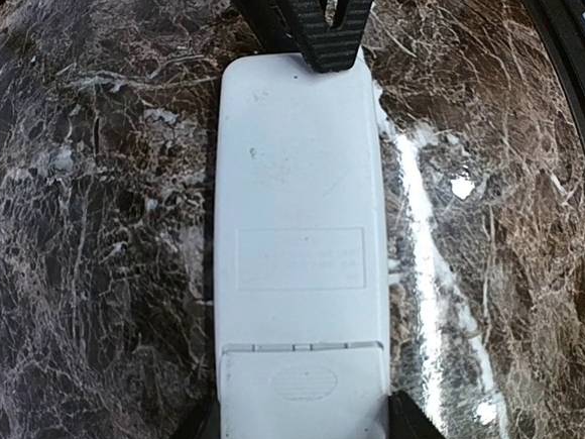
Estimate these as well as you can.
Question: side-to-side offset of the white rectangular plastic remote control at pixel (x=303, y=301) from fingertips
Use millimeters. Format: JSON Count left as positive.
Answer: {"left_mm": 1}

Question: In the camera on the hand, the white rectangular plastic remote control is how much up or down from the gripper center line in millimeters? Format: JSON Positive means up.
Answer: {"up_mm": 27}

Question: gripper pushed 30mm where it points... still short of the white rectangular plastic remote control? Format: JSON
Answer: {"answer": false}

